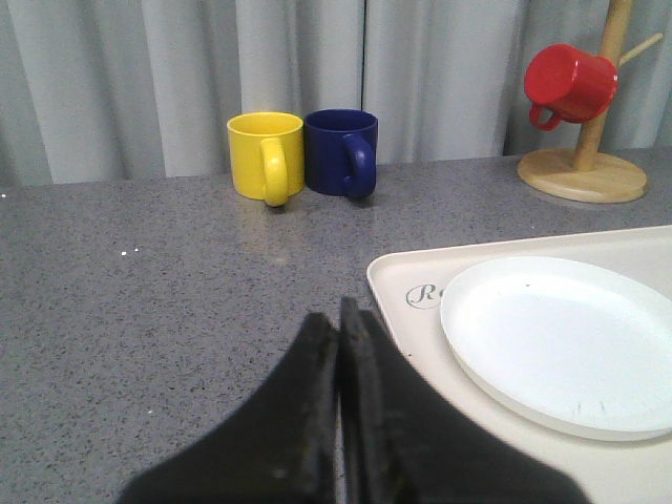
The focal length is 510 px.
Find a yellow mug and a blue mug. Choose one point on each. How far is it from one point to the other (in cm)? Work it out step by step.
Yellow mug: at (265, 139), depth ≈ 56.3 cm
Blue mug: at (339, 135), depth ≈ 57.2 cm
Offset in the image plane ≈ 8.2 cm
Depth offset = 57.2 - 56.3 = 0.9 cm
Straight-line distance = √(offset in the image plane² + depth offset²) = √(8.2² + 0.9²) = 8.2 cm
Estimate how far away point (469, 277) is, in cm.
43.4
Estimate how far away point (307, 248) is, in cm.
50.9
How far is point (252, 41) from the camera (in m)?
0.599
